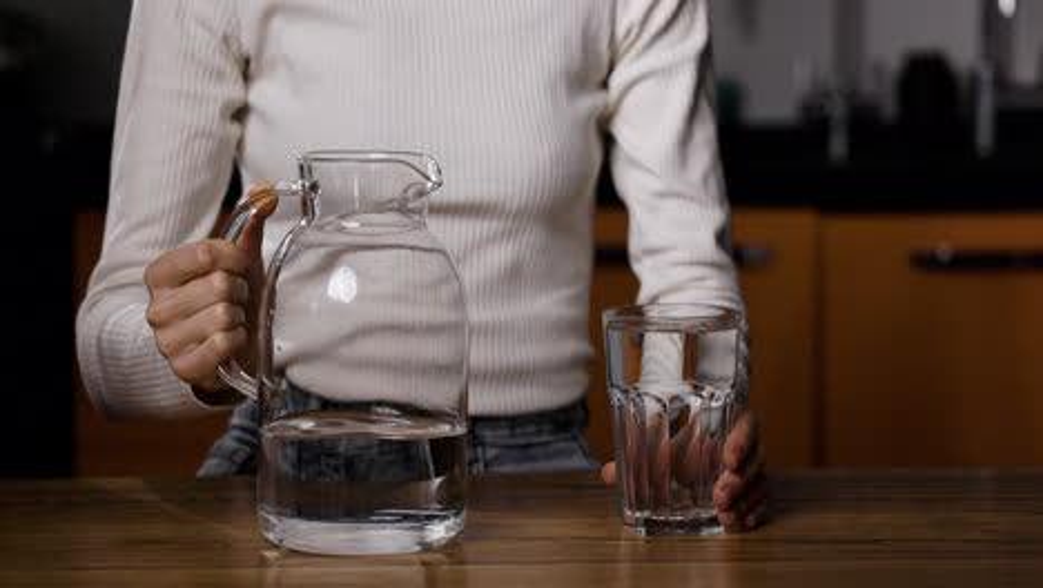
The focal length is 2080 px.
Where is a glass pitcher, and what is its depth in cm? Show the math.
Position in the image: (357, 361)
Edge pixels: (353, 152), (362, 553)
Size in pixels = √((362 − 353)² + (553 − 152)²) = 401 px
Real size ≈ 23.4 cm
Distance from the camera = focal length × real size ÷ size in pixels = 2080 × 23.4 ÷ 401 = 121.4 cm
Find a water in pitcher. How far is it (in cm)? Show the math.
Position in the image: (362, 482)
Edge pixels: (259, 482), (464, 484)
Size in pixels = √((464 − 259)² + (484 − 482)²) = 205 px
Real size ≈ 11.8 cm
Distance from the camera = focal length × real size ÷ size in pixels = 2080 × 11.8 ÷ 205 = 119.7 cm
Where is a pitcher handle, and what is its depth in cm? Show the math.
Position in the image: (232, 237)
Edge pixels: (235, 388), (261, 190)
Size in pixels = √((261 − 235)² + (388 − 190)²) = 200 px
Real size ≈ 12.4 cm
Distance from the camera = focal length × real size ÷ size in pixels = 2080 × 12.4 ÷ 200 = 129.0 cm
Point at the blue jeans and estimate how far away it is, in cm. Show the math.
Position in the image: (482, 442)
Edge pixels: (210, 451), (585, 442)
Size in pixels = √((585 − 210)² + (451 − 442)²) = 375 px
Real size ≈ 31.7 cm
Distance from the camera = focal length × real size ÷ size in pixels = 2080 × 31.7 ÷ 375 = 175.8 cm
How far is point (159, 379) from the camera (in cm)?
165.0
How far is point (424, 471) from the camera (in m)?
1.200
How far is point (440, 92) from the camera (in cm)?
178.2
